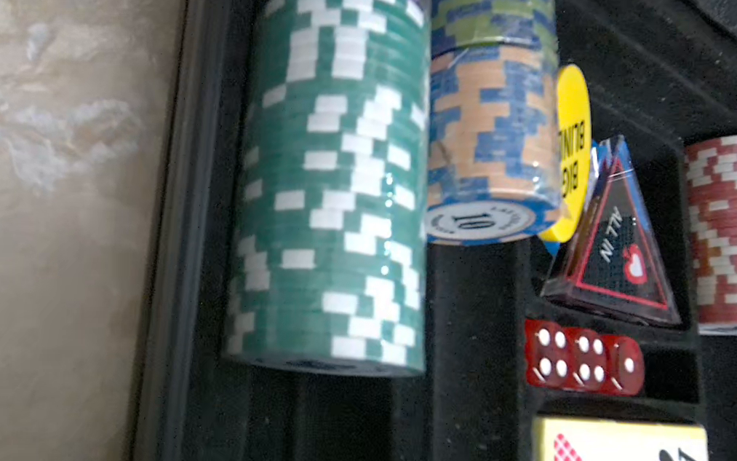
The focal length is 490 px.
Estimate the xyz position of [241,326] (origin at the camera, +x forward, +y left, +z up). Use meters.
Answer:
(0.083, 0.023, -0.016)

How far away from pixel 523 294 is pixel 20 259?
0.126 m

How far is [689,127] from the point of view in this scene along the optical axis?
21.9 cm

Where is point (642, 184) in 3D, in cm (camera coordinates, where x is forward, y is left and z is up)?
(22.1, -10.9, 1.6)

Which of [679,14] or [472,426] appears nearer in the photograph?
[472,426]

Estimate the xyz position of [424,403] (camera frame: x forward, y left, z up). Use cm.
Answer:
(12.9, -1.4, -4.3)

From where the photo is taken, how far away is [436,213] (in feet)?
0.401

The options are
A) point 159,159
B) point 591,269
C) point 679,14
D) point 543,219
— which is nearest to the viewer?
point 159,159

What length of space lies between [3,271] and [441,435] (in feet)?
0.358

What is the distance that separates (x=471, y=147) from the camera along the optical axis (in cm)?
11.8

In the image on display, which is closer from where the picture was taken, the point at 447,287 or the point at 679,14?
the point at 447,287

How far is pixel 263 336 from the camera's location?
0.081m

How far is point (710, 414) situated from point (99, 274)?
0.226 metres

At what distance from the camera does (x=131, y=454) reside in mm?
91

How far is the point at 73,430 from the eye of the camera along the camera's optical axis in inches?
3.35

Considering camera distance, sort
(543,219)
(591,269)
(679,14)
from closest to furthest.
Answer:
1. (543,219)
2. (591,269)
3. (679,14)

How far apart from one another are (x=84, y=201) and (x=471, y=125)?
3.42 inches

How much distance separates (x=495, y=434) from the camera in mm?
134

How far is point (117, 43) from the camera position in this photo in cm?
10.9

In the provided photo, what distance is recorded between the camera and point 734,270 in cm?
20.3

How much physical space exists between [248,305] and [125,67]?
2.53 inches

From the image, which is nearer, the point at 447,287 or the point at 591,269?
the point at 447,287

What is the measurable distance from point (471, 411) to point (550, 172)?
61mm
